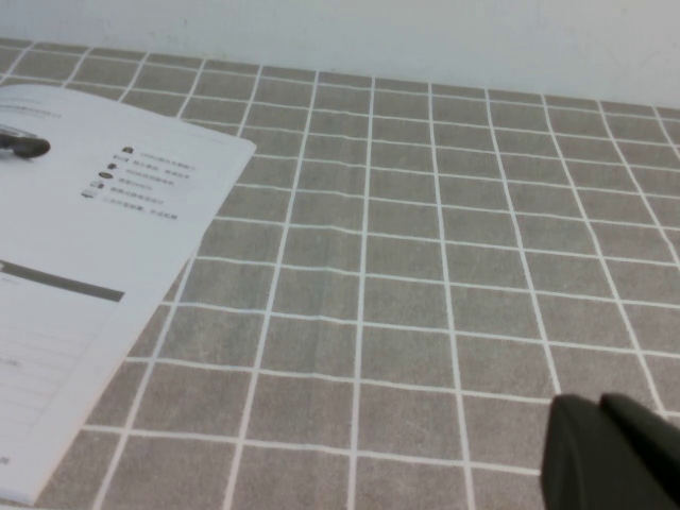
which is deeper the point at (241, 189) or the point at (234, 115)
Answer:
Probably the point at (234, 115).
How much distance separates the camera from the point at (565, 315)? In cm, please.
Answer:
I'd estimate 34.8 cm.
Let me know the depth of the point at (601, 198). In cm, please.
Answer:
About 44.1 cm from the camera.
